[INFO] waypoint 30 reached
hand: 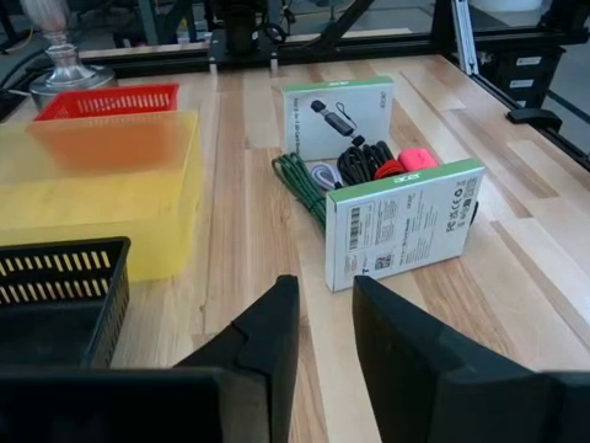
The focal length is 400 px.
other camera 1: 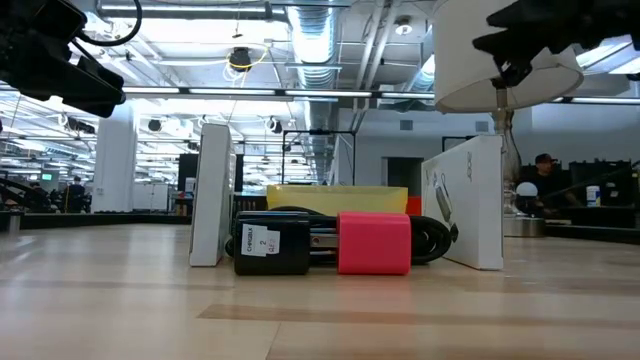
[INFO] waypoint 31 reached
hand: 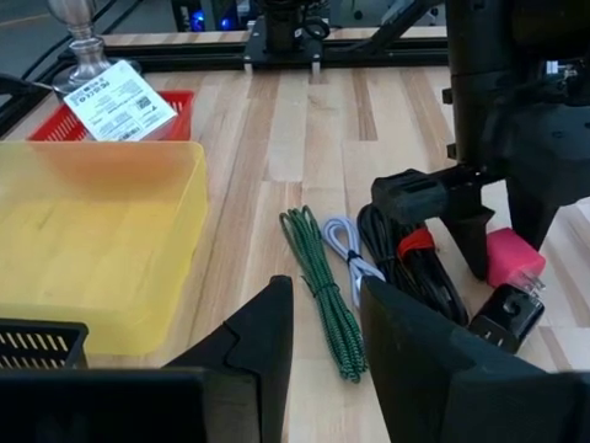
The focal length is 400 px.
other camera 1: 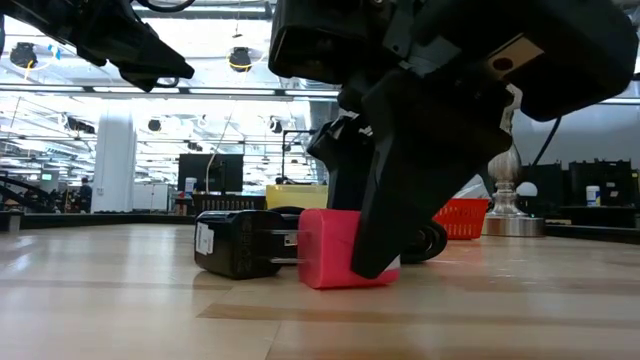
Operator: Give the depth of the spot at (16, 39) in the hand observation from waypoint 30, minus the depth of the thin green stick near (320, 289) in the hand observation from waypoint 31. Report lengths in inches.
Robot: 126.5 inches
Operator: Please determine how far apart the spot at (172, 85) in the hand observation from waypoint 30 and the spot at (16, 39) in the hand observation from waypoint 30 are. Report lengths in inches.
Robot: 160.5 inches
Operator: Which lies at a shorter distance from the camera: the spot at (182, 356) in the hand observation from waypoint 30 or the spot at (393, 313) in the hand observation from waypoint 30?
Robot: The spot at (393, 313) in the hand observation from waypoint 30
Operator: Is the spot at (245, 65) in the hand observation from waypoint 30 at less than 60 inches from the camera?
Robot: Yep
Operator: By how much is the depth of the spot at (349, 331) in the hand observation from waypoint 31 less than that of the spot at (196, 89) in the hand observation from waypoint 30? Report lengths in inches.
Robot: 14.7 inches
